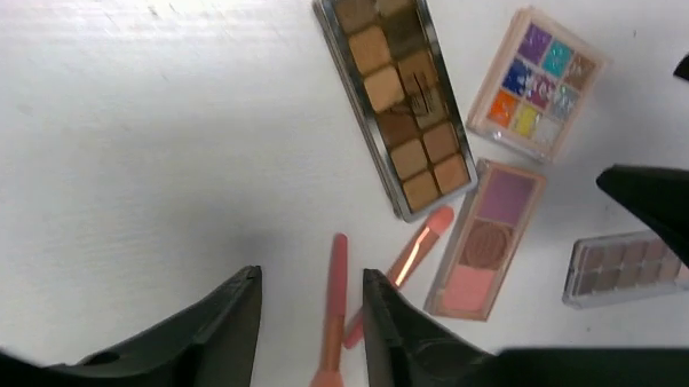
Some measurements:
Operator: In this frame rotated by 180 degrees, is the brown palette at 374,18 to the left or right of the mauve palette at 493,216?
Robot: Right.
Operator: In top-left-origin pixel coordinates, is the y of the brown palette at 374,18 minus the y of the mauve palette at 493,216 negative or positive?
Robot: Negative.
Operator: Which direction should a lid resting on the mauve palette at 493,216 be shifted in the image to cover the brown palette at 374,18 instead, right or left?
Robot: Left.
